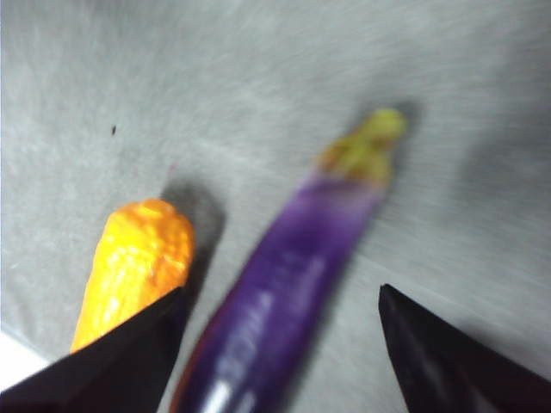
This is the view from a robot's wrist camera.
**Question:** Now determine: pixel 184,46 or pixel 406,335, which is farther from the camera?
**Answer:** Pixel 184,46.

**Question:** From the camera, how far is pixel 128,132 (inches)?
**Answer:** ~9 inches.

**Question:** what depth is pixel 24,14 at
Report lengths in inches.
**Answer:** ~10 inches.

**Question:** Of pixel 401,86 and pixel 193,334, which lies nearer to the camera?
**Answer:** Pixel 401,86.

